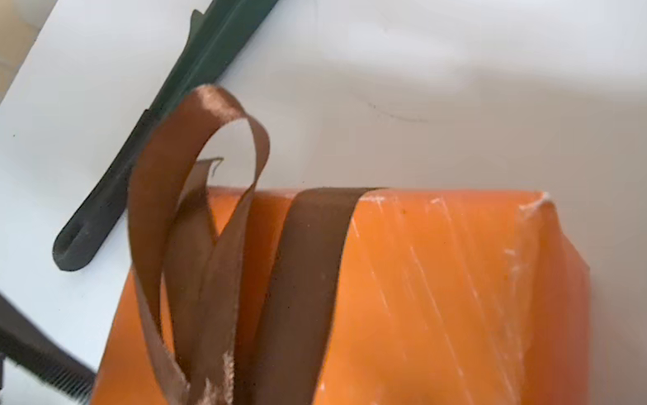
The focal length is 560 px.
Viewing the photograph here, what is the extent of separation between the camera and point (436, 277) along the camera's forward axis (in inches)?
5.16

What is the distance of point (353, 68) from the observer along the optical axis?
276 mm

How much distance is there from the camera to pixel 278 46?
0.31 meters

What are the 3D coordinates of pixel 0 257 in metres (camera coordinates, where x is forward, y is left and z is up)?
(0.418, 0.240, -0.038)

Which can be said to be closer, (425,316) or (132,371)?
(425,316)

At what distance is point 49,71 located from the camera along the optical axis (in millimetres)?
480

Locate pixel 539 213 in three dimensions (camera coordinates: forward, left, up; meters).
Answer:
(0.125, -0.049, -0.002)

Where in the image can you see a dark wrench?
(191,82)

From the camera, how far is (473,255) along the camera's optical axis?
0.13 meters

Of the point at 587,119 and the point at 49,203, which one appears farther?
the point at 49,203

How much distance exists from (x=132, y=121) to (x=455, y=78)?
9.23 inches

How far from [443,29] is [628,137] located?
0.10m

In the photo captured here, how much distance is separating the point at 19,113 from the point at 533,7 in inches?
17.12

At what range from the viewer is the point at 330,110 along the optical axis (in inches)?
10.80

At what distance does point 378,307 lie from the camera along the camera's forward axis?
137 millimetres

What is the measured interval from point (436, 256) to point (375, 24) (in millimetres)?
173

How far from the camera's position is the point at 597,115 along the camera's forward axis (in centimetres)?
19.9
